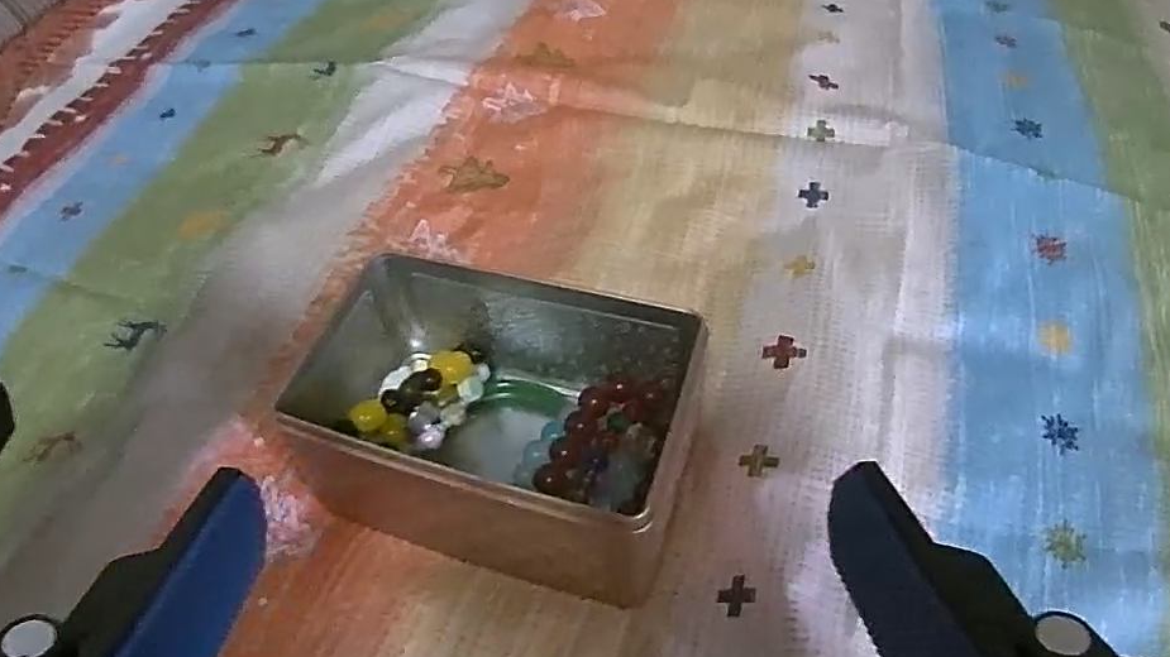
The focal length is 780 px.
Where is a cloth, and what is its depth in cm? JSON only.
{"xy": [1084, 245], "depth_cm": 36.2}
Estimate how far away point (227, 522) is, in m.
0.10
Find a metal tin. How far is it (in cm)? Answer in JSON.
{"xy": [544, 331], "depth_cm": 31.7}
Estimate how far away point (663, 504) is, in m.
0.25
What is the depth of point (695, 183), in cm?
42.4
